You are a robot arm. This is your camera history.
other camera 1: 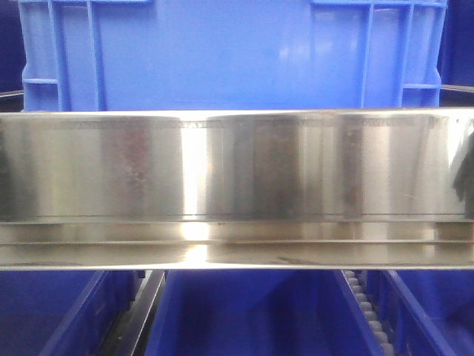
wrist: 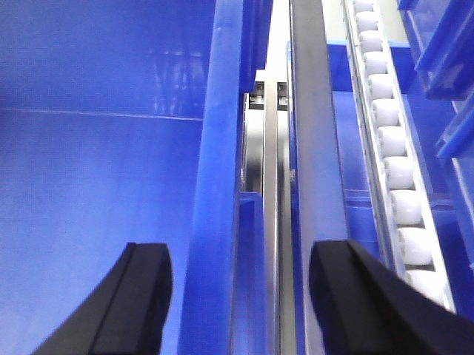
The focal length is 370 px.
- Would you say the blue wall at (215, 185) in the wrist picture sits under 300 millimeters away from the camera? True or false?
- True.
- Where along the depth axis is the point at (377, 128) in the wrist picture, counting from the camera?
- 383 millimeters.
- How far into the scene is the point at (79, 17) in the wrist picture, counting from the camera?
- 268 millimeters.
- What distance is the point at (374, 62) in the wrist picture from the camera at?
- 428 millimeters.
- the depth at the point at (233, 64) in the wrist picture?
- 193 millimeters.
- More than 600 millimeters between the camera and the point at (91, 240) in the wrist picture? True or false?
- False.
